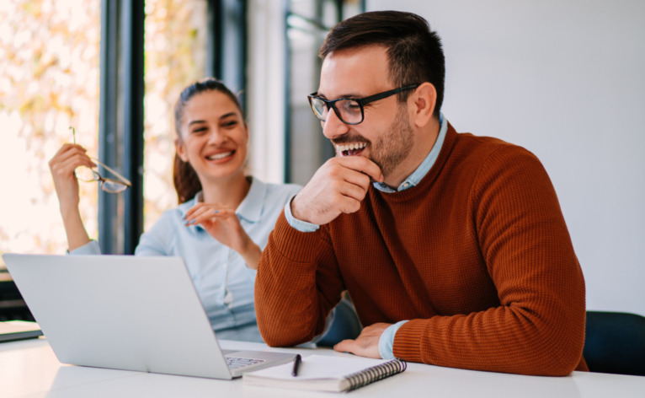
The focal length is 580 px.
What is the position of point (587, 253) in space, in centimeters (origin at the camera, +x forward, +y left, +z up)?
(278, -126, -26)

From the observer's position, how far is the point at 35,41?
100 inches

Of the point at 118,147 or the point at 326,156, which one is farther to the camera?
the point at 326,156

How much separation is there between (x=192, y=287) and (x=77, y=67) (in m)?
2.21

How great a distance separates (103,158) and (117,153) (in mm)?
81

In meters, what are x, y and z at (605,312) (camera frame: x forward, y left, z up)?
(1.41, -0.69, -0.27)

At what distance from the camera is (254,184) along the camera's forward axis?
7.17ft

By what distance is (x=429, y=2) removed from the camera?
3.27 m

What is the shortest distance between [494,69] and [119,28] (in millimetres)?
1946

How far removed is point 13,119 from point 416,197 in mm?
1875

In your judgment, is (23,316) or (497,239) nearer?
(497,239)

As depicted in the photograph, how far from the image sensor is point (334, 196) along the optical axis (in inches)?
51.0

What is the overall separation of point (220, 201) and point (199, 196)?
0.10 meters

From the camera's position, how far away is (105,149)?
288 centimetres

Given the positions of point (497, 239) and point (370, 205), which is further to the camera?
point (370, 205)

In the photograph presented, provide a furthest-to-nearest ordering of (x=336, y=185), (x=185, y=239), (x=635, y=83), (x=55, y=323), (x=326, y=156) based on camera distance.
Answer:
(x=326, y=156) > (x=635, y=83) > (x=185, y=239) > (x=336, y=185) > (x=55, y=323)

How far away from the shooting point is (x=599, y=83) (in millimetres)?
2783

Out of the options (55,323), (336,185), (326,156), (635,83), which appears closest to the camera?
(55,323)

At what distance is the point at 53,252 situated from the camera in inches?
99.3

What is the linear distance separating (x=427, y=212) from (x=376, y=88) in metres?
0.32

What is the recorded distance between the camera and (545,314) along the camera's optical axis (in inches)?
42.6

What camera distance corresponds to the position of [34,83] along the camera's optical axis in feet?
8.31

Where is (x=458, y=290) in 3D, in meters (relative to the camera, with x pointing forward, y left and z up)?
(1.34, -0.31, -0.21)
